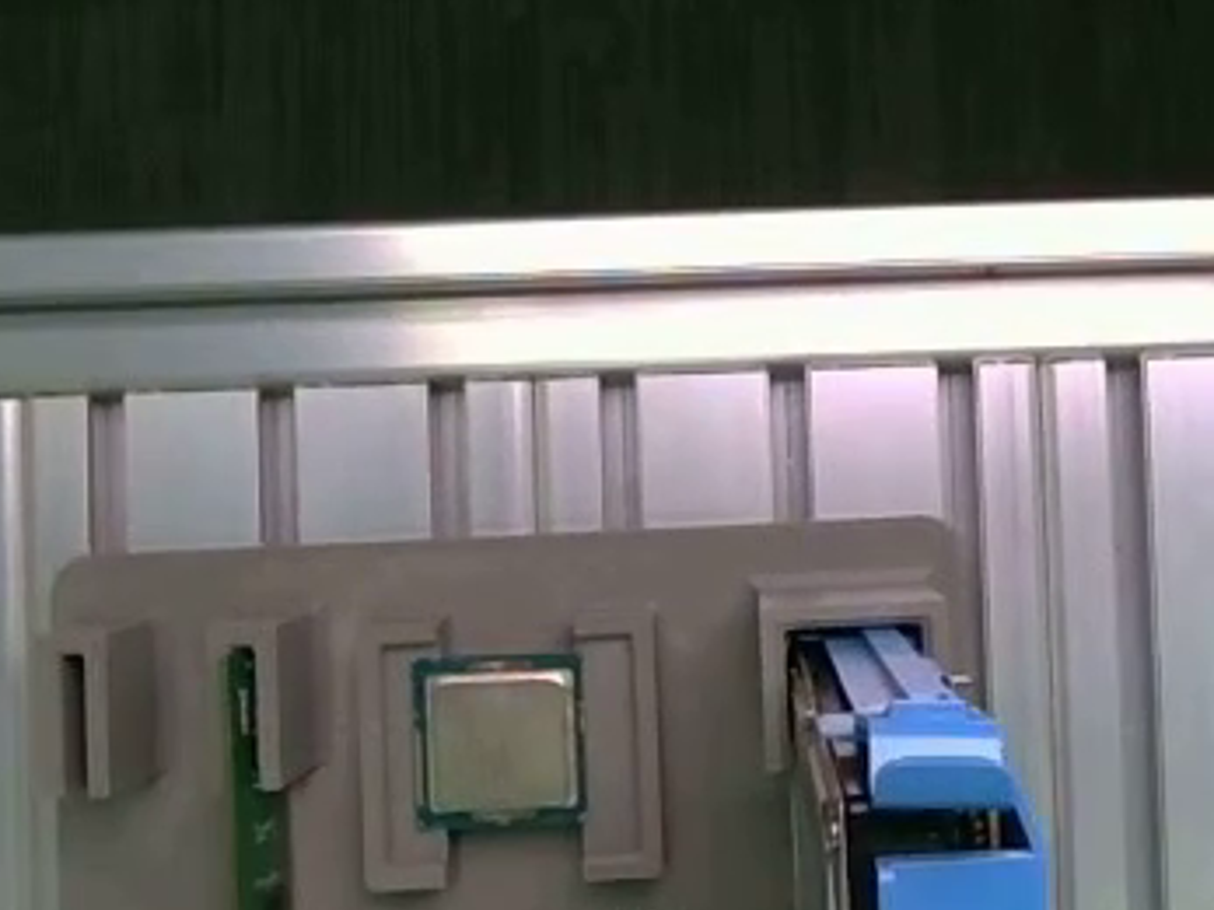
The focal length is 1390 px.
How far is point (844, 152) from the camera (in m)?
1.142
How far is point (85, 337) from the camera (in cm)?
31.9
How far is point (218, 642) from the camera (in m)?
0.286
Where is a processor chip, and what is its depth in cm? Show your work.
Pixel: (498, 715)
Opposite edges: (494, 660), (500, 824)
Apparent span = √((500 − 494)² + (824 − 660)²) = 164 px
Actual span ≈ 3.6 cm
Distance from the camera = focal length × actual span ÷ apparent span = 1390 × 3.6 ÷ 164 = 30.5 cm
